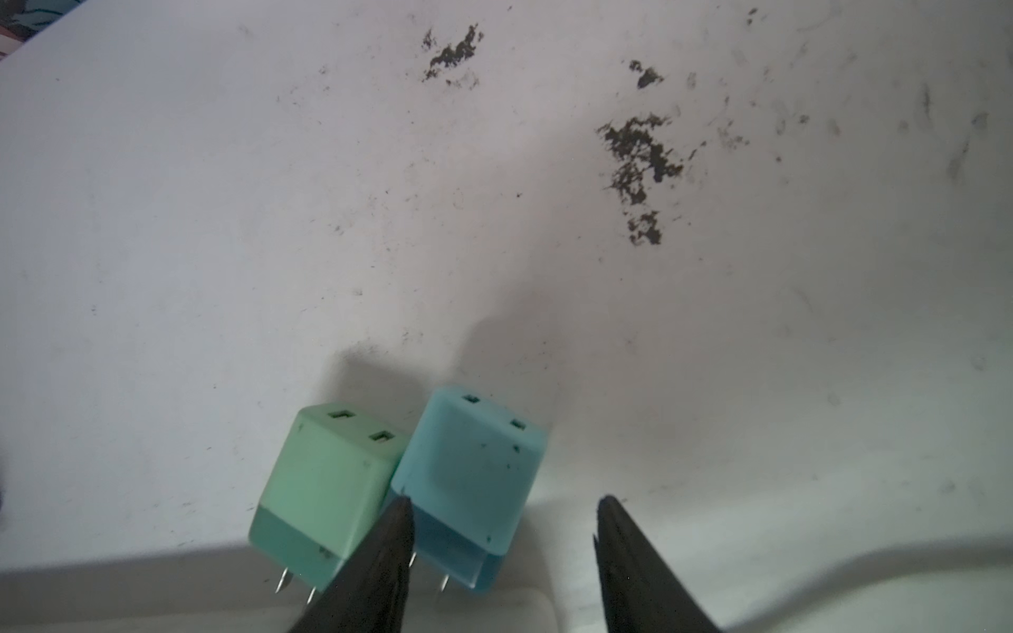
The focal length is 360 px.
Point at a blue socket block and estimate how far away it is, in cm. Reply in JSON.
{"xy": [469, 464], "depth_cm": 10.9}
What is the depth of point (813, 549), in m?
0.109
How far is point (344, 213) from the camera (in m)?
0.155
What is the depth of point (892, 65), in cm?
11.9
